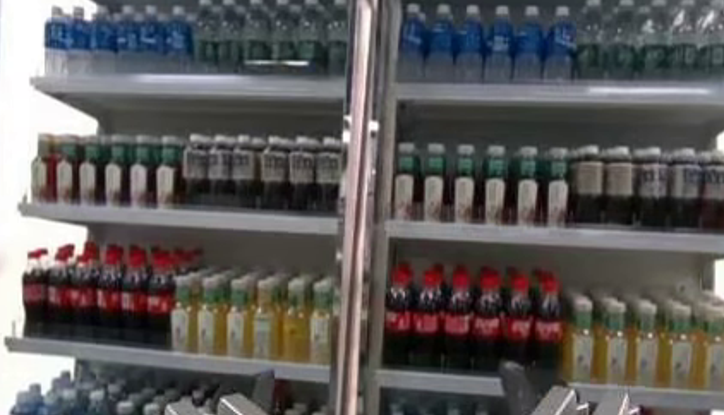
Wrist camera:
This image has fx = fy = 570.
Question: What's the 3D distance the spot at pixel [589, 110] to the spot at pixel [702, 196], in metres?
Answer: 0.334

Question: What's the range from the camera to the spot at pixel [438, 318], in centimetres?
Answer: 133.6

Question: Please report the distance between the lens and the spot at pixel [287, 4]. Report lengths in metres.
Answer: 1.475

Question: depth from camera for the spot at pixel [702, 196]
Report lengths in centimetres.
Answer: 127.7

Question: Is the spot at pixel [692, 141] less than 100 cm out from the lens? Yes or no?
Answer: No

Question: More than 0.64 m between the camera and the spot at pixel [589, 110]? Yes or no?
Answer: Yes

